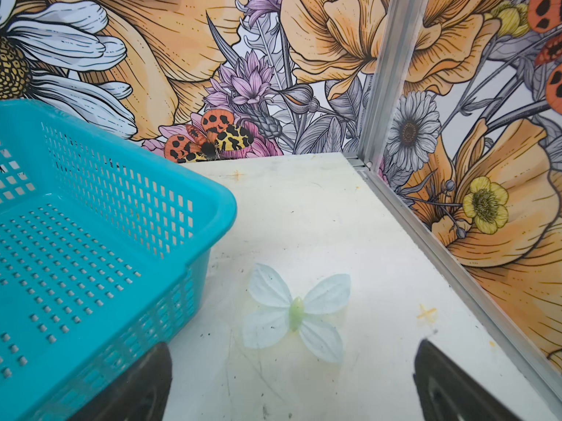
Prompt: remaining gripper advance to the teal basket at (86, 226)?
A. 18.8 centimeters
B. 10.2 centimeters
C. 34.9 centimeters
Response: A.

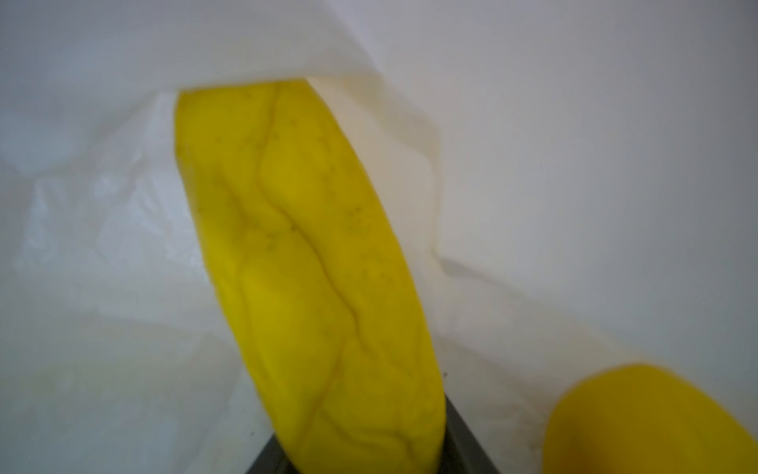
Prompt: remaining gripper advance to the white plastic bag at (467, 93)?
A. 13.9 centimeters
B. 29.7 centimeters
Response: A.

